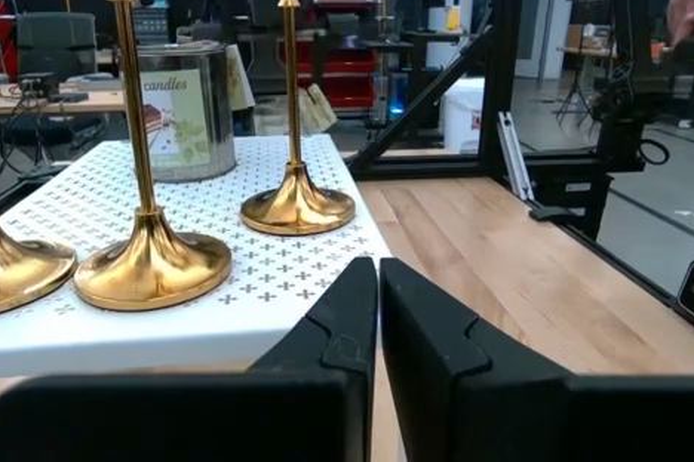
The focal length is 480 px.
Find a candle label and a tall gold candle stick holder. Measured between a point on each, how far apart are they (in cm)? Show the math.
Candle label: pixel (174, 105), depth ≈ 30.6 cm
Tall gold candle stick holder: pixel (160, 268), depth ≈ 19.6 cm
Gap in the image plane ≈ 9.4 cm
Depth gap = 30.6 − 19.6 = 11.0 cm
Total distance = √(gap in the image plane² + depth gap²) = √(9.4² + 11.0²) = 14.5 cm
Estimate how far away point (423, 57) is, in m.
3.52
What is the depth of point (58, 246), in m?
0.23
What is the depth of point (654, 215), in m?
2.71
